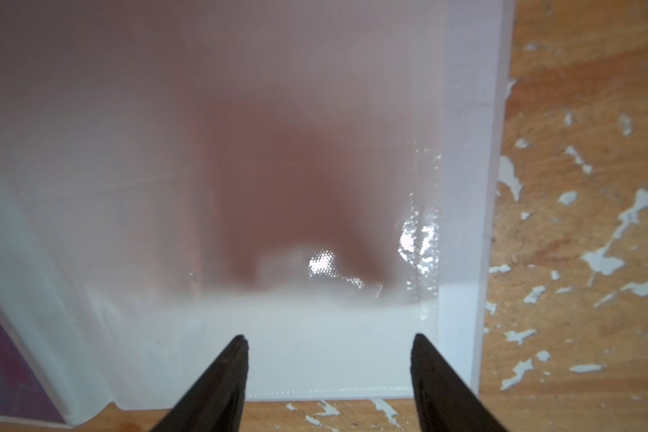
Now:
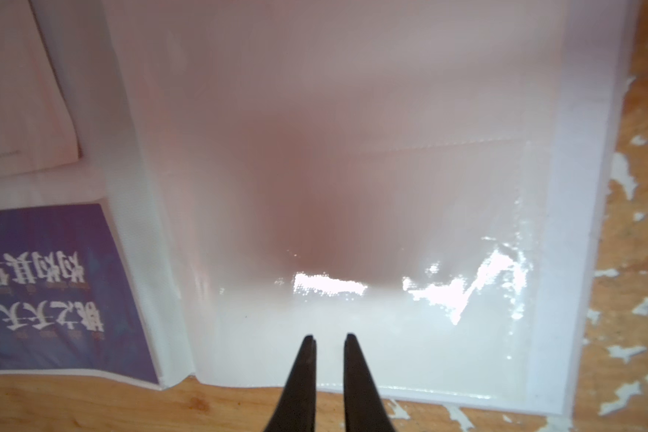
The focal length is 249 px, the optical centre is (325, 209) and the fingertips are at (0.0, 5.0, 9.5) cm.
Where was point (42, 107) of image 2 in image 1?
out of view
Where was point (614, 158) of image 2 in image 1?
[501, 161]
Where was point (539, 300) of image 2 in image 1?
[443, 298]
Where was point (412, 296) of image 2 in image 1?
[326, 302]
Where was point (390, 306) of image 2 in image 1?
[307, 313]
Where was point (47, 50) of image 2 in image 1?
out of view
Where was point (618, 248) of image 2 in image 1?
[509, 246]
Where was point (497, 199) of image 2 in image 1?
[396, 206]
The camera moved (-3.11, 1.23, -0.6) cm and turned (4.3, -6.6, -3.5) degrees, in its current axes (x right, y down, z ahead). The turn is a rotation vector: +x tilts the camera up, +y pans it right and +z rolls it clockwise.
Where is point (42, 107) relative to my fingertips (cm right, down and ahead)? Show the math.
Match in image 1: out of view, so can't triangulate
Depth by eye ≈ 12.1 cm
Right of the camera ≈ -13.8 cm
Down from the camera ≈ -4.6 cm
From the fingertips = (right, down, depth) - fingertips = (-13.8, -4.6, 12.1) - (0.0, 5.0, 9.5) = (-13.8, -9.6, 2.6) cm
Would closing now pinch that exact spot? no
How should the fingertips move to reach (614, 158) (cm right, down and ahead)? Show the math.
Match in image 1: (501, 161)
Lens distortion: small
Without the rotation = (501, 161) rotated by (-4.3, 6.6, 3.5) degrees = (548, 189)
Disparity in x = 548 - 614 = -66 px
Pixels from centre = 548 - 325 = 223 px
Depth = (focal length * move right - pixels from centre * move ahead) / disparity = (249 * (-3.11) - 223 * (-0.6)) / (-66) = (-774.39 - (-133.8)) / (-66) = -640.59 / (-66) = 9.7 cm
Right of the camera = (x - centre x) * depth / focal length = (614 - 325) * 9.7 / 249 = 11.3 cm
Down from the camera = (y - centre y) * depth / focal length = (158 - 209) * 9.7 / 249 = -2.0 cm
From the fingertips = (right, down, depth) - fingertips = (11.3, -2.0, 9.7) - (0.0, 5.0, 9.5) = (11.3, -7.0, 0.2) cm
Would closing now pinch that exact spot? no
